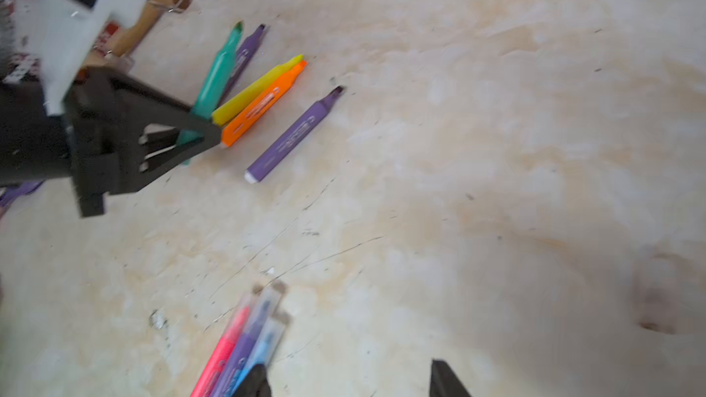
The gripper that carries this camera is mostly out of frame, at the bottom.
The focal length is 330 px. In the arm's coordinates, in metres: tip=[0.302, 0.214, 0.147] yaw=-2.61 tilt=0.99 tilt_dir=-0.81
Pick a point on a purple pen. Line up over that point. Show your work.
Purple pen: at (315, 113)
Going straight down, the gripper lands at: (423, 388)
Offset right in the image ≈ -0.079 m
Offset up in the image ≈ 0.217 m
Image right, in the arm's axes = (cos(yaw), sin(yaw)) = (cos(-2.61), sin(-2.61)) = (-0.862, -0.507)
Image up, in the arm's axes = (-sin(yaw), cos(yaw)) = (0.507, -0.862)
Move = offset right × image right + offset up × image up = -0.079 × (-0.862, -0.507) + 0.217 × (0.507, -0.862) = (0.178, -0.147) m
Goal = tip + move = (0.302, 0.214) + (0.178, -0.147) = (0.480, 0.067) m
Distance to move = √(0.178² + (-0.147)²) = 0.231 m
Lined up to begin with (within 0.02 m)? 0.231 ≥ 0.02, so no
